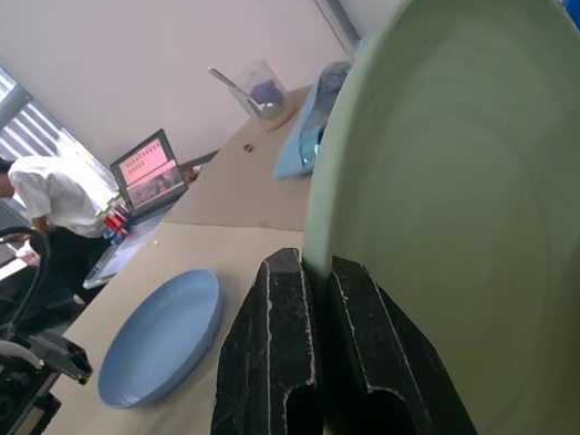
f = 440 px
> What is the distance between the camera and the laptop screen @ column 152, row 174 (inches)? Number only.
52.1
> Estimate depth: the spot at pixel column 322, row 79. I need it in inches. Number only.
27.1
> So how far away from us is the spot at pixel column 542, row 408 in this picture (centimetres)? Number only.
14.2
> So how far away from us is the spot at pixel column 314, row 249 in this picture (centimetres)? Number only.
8.3
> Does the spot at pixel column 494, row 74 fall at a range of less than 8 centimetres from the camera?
nope
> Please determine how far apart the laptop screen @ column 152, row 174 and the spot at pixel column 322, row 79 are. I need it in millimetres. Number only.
797
